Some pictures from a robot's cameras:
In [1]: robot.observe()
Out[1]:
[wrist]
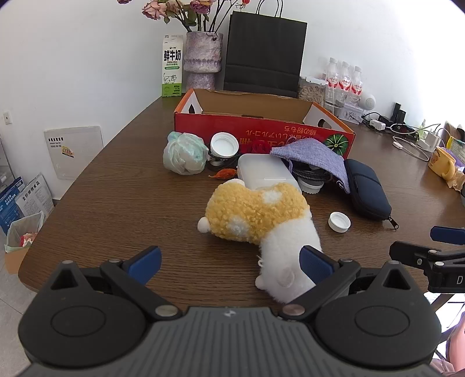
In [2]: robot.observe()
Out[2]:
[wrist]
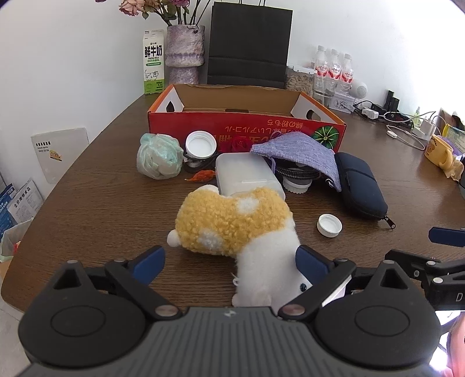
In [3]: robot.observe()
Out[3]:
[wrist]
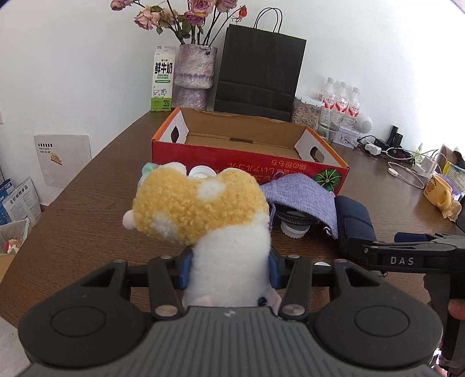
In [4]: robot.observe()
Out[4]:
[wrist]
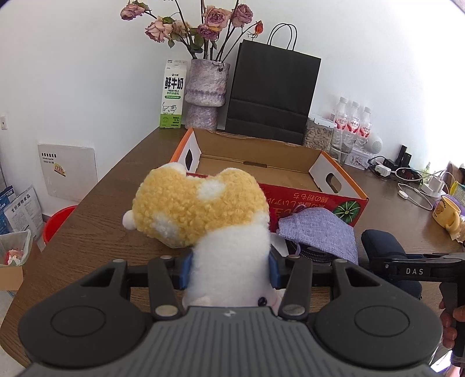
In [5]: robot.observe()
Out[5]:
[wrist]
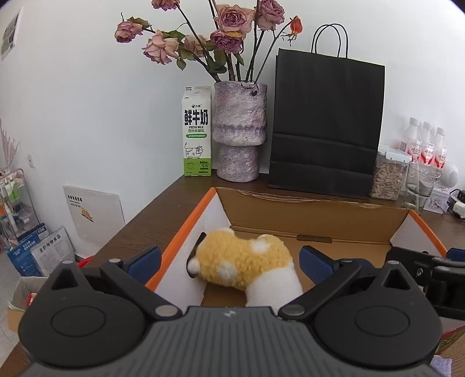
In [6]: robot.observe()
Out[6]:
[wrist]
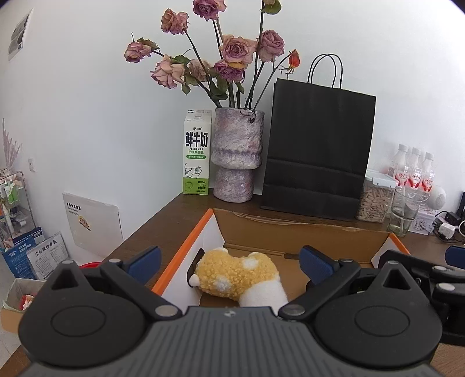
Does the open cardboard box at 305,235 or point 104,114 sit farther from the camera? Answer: point 104,114
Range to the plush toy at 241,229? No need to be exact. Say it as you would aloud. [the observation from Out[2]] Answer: seventeen centimetres
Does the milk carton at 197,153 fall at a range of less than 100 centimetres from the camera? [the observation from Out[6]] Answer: yes
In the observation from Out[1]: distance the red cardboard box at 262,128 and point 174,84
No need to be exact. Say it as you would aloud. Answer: fifty-two centimetres
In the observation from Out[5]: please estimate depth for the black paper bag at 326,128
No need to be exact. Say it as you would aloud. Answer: forty-four centimetres
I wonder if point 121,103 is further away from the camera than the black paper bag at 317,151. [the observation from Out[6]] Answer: yes
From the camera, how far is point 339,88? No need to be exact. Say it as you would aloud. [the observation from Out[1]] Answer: seventy-one centimetres
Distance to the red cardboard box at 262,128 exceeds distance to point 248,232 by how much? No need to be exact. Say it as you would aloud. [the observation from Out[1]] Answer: fourteen centimetres
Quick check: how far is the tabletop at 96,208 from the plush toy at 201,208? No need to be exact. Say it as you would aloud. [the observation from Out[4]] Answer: twenty-five centimetres
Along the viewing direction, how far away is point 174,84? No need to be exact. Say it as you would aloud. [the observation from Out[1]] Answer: sixty-nine centimetres
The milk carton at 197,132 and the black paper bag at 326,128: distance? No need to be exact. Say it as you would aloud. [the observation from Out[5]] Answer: thirty-one centimetres
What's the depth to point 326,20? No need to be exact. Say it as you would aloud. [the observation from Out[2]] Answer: fifty-seven centimetres
